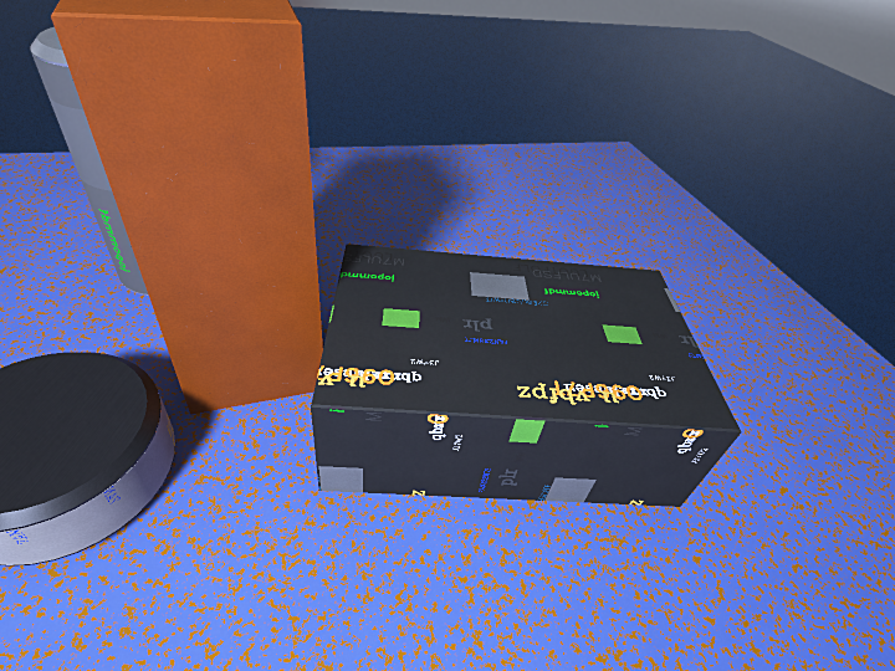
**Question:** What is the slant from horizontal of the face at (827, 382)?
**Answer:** Approx. 0°

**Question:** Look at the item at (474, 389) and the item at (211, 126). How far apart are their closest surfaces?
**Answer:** Approx. 0.6 cm

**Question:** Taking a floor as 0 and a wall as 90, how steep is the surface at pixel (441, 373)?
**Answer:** Approx. 0°

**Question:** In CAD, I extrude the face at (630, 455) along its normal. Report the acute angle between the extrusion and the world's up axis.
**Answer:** Approx. 90°

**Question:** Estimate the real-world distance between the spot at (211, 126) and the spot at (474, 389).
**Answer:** Approx. 13.0 cm

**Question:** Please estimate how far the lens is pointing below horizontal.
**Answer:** Approx. 43°

